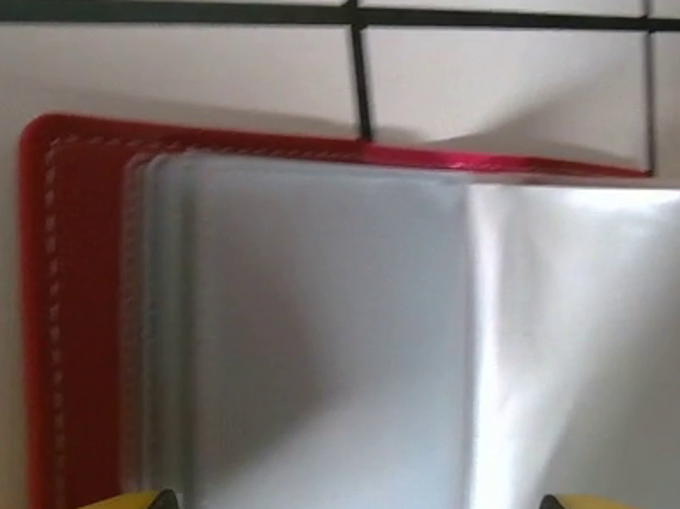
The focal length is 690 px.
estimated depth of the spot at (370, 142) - 0.130 m
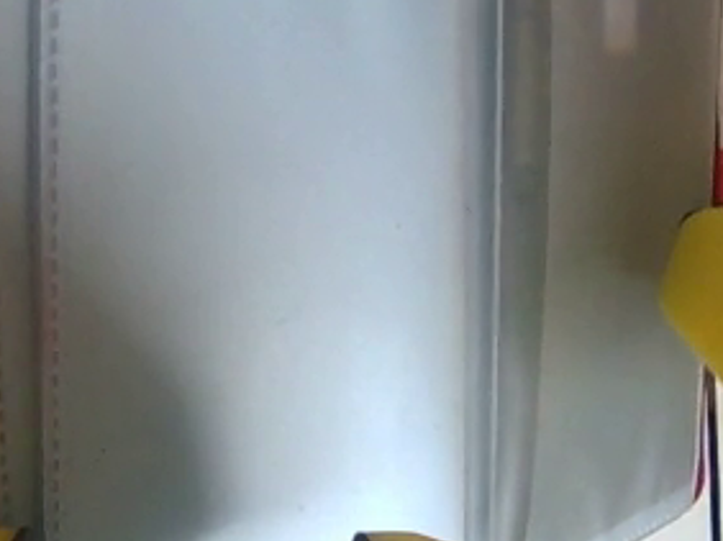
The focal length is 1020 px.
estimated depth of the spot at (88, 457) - 0.091 m
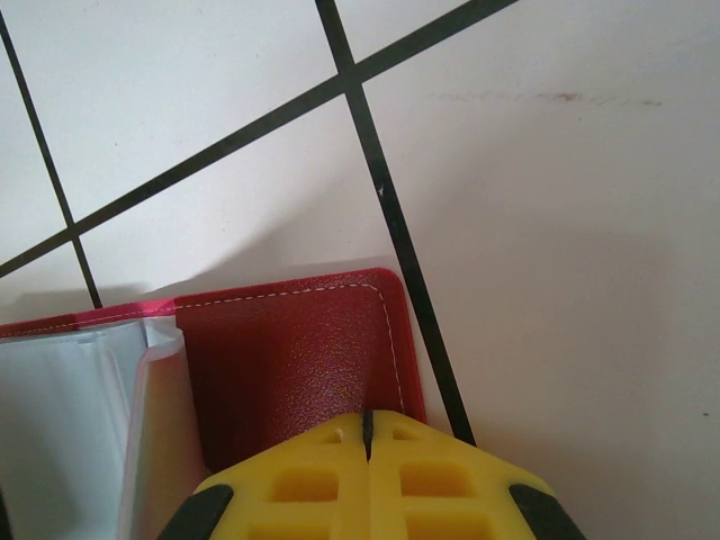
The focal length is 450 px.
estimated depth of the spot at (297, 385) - 0.102 m
